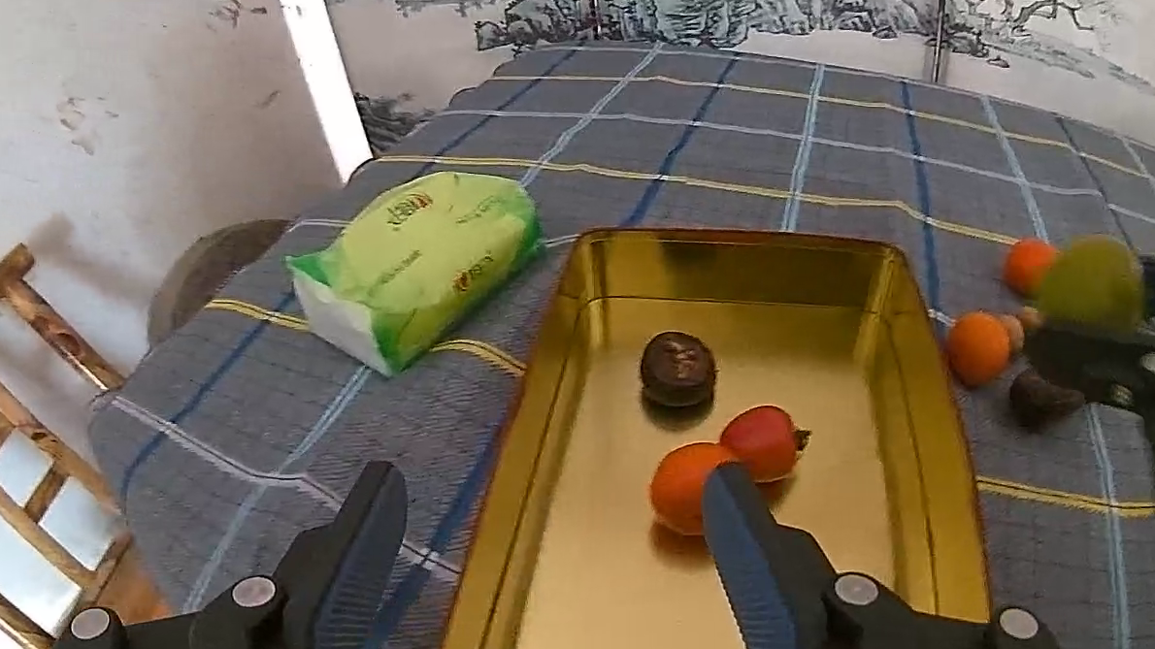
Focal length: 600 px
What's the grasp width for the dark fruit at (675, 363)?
3.6 centimeters
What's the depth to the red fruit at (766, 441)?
22.6 centimeters
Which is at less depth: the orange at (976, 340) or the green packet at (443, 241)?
the orange
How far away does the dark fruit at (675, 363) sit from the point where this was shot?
27.1 centimeters
